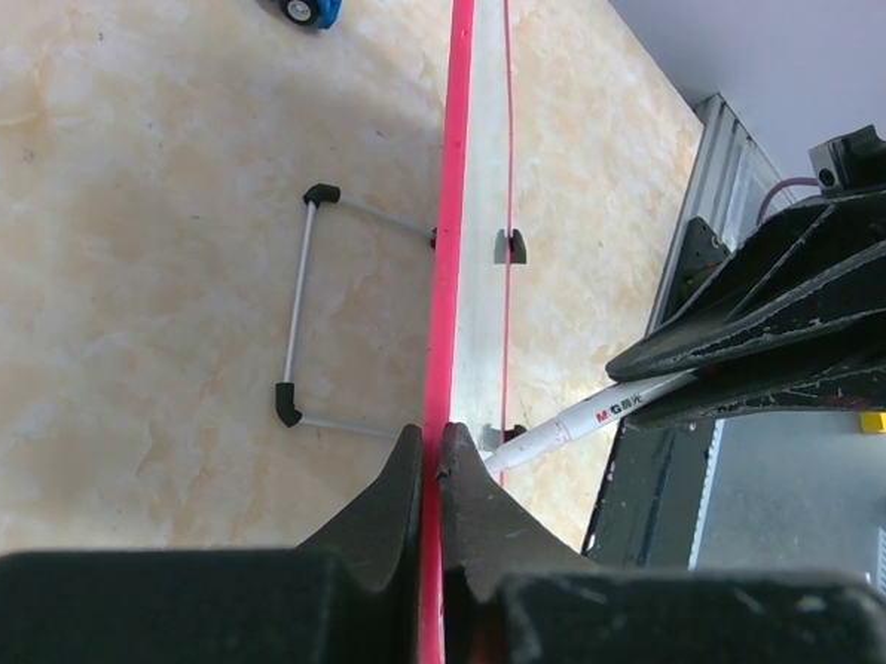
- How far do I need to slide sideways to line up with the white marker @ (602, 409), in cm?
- Close to 5.0 centimeters right.
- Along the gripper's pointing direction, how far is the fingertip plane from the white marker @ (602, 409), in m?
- Around 0.031 meters to go.
